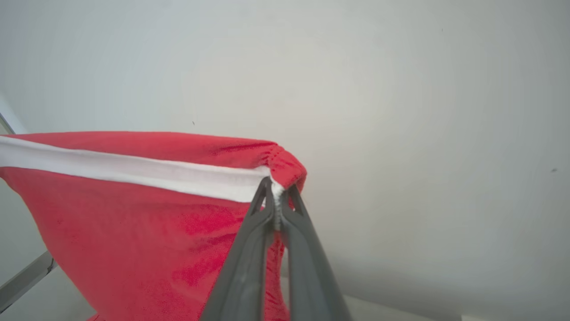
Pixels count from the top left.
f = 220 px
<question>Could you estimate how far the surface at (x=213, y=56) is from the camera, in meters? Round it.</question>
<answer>Roughly 0.36m.</answer>
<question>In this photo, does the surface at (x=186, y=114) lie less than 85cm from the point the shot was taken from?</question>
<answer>Yep.</answer>
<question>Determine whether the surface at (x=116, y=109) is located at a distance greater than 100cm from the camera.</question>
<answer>Nope.</answer>
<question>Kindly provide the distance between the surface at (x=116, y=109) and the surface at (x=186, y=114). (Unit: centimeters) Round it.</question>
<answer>I'd say 23cm.</answer>
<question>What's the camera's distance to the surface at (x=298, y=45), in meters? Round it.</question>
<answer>Depth: 0.31m.</answer>
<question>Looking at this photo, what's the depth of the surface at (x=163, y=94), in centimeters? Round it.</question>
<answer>Around 44cm.</answer>
